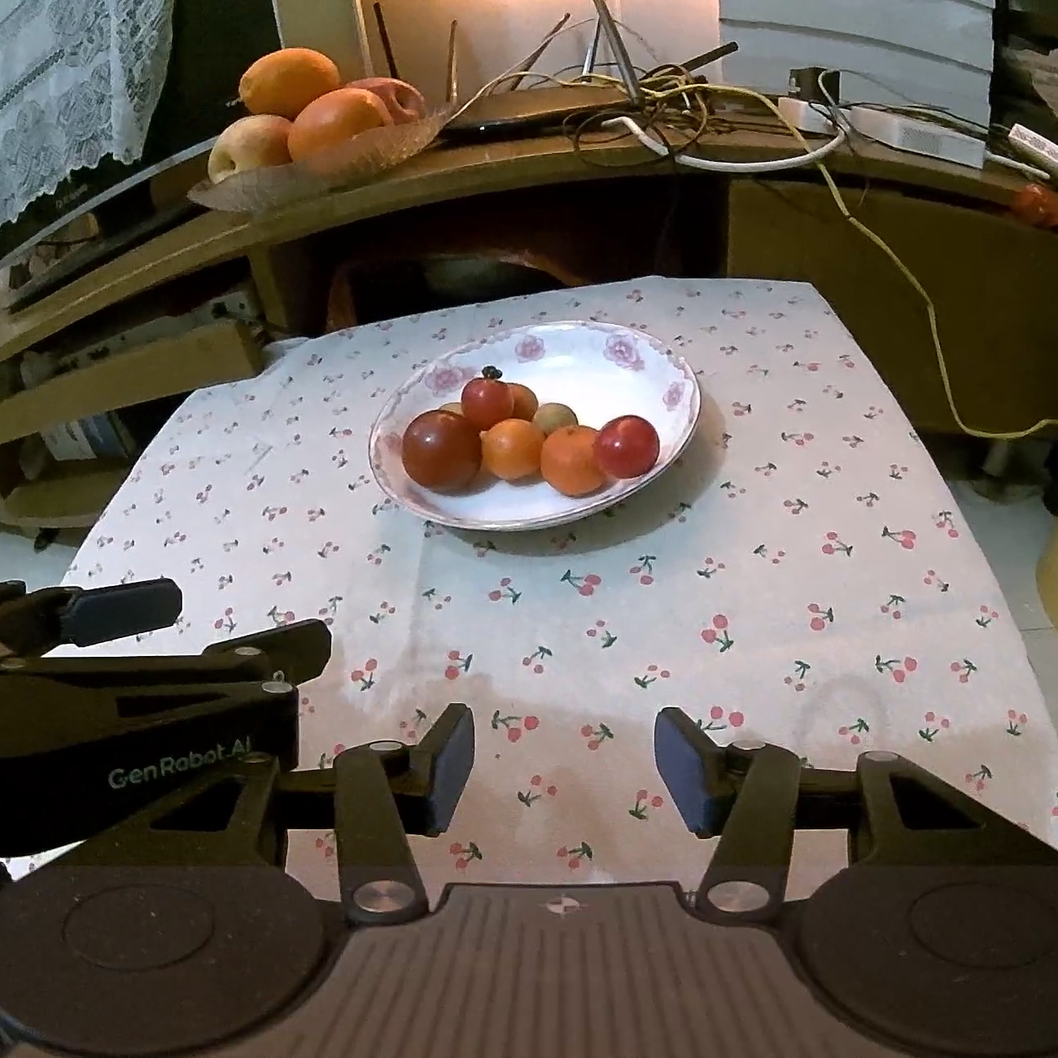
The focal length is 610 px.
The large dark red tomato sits 0.293 m from the camera.
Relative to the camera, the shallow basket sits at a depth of 0.353 m.
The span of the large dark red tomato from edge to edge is 0.041 m.
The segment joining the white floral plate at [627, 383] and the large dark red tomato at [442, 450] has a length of 0.123 m.
